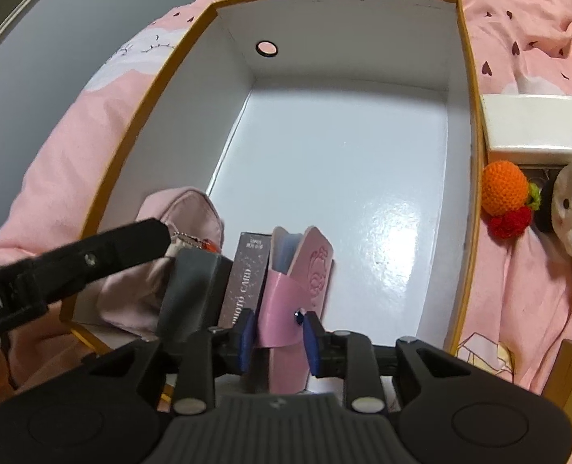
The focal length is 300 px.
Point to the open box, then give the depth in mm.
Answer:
(465, 75), 149 mm

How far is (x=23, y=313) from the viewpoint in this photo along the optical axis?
0.067 meters

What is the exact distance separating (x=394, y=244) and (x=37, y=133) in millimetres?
1136

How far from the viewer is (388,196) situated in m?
0.235

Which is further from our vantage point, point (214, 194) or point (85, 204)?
point (214, 194)

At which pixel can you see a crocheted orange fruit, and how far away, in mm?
(504, 189), 169 mm

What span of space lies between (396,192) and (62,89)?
1.145 meters

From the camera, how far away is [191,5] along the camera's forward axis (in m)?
0.412

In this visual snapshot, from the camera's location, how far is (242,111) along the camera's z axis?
31.0cm

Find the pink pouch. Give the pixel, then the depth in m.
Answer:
(179, 217), 0.210 m

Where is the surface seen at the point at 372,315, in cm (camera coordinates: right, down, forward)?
(6.3, 6.0, 21.0)

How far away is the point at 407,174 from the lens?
0.772 ft

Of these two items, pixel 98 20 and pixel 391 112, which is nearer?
pixel 391 112

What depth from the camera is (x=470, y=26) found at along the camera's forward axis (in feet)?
0.688

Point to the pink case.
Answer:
[297, 282]

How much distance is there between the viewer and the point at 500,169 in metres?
0.173

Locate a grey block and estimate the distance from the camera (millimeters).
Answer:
[195,290], 173 millimeters

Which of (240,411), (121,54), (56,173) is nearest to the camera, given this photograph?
(240,411)

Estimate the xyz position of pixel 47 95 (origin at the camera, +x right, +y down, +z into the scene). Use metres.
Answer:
(-0.826, -0.492, 0.737)

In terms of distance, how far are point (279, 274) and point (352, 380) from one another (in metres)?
0.083

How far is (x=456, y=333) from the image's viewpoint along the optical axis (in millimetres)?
101

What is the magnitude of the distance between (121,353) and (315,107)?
27.5 cm
